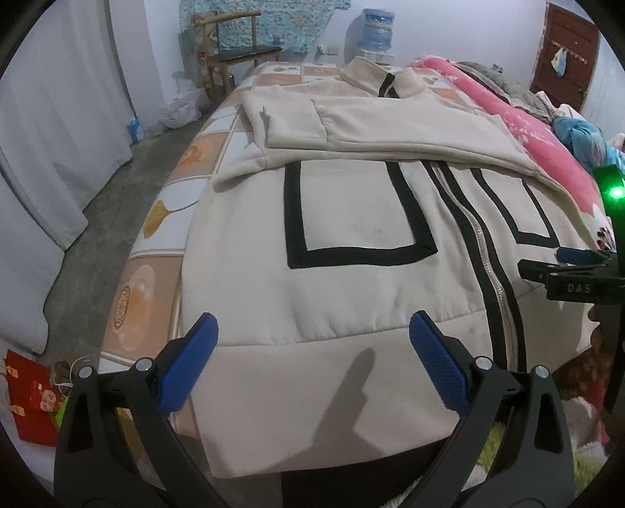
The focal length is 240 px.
**Need the closer of the point at [352, 396] and the point at [451, 65] to the camera.
Options: the point at [352, 396] | the point at [451, 65]**
the point at [352, 396]

**How far away from the viewer does the point at [295, 54] sit?
Options: 148.9 centimeters | 316.6 centimeters**
148.9 centimeters

**For this image, determine the depth of the point at [142, 96].
Options: 219.9 centimeters | 437.6 centimeters | 870.5 centimeters | 110.6 centimeters**
110.6 centimeters

**Work out which of the point at [263, 105] and the point at [322, 363] is closer to the camera.
Options: the point at [322, 363] | the point at [263, 105]**
the point at [322, 363]

**Checking: how far is the point at [172, 304] from my camera right now?
Options: 15.7 centimeters | 6.0 centimeters | 9.7 centimeters | 3.7 centimeters**
15.7 centimeters

**How far is the point at [172, 304] away from the point at [352, 396]?
Options: 8.5 centimeters | 14.3 centimeters | 5.0 centimeters**
14.3 centimeters

